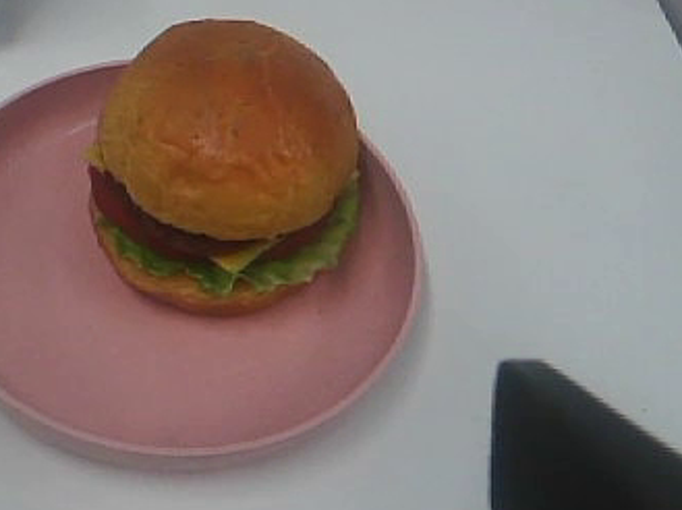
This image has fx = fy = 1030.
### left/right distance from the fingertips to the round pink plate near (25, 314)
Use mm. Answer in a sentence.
Measured left/right from the fingertips, the round pink plate near (25, 314) sits 61 millimetres left.

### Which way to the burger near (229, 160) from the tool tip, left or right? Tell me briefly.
The burger near (229, 160) is positioned to the gripper's right.

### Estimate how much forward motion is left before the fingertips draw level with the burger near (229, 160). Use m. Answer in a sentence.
For the fingertips to be even with the burger near (229, 160), the arm must advance 0.244 metres.

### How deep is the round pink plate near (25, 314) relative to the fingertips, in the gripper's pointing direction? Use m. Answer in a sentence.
The axial distance from the jaws to the round pink plate near (25, 314) is 0.271 metres.

